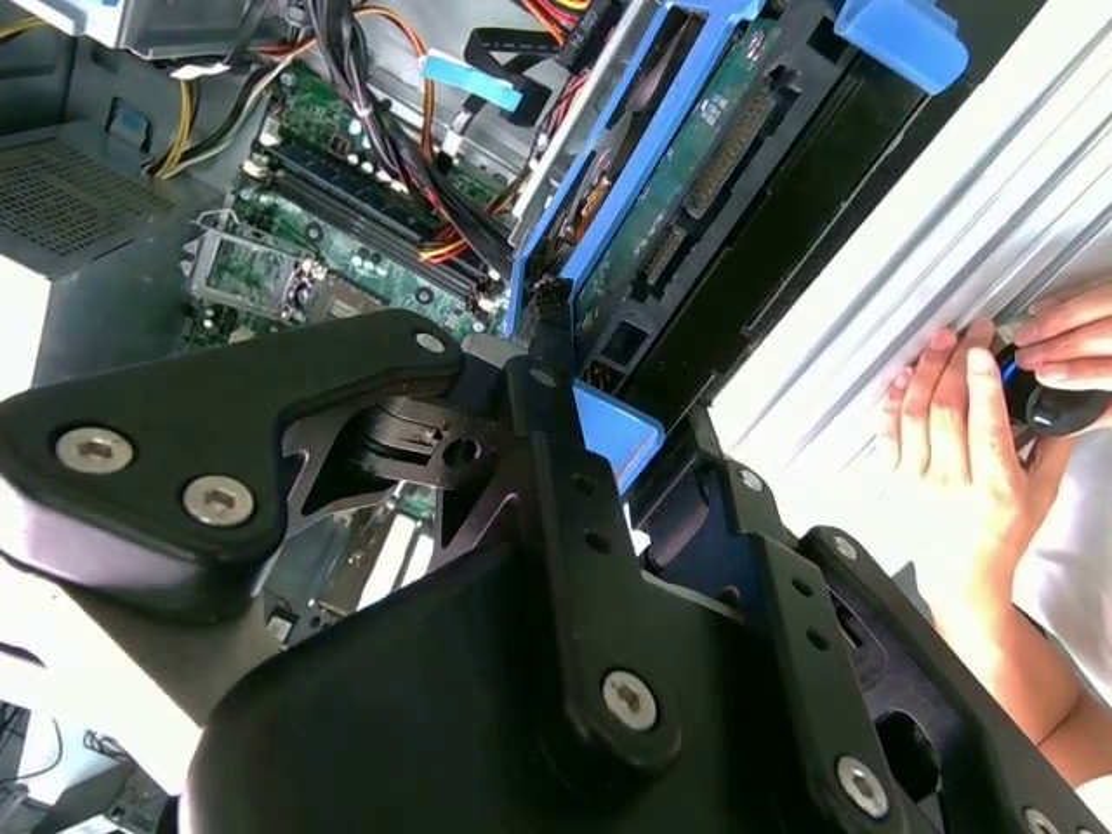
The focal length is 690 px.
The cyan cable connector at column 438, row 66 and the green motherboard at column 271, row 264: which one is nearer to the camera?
the cyan cable connector
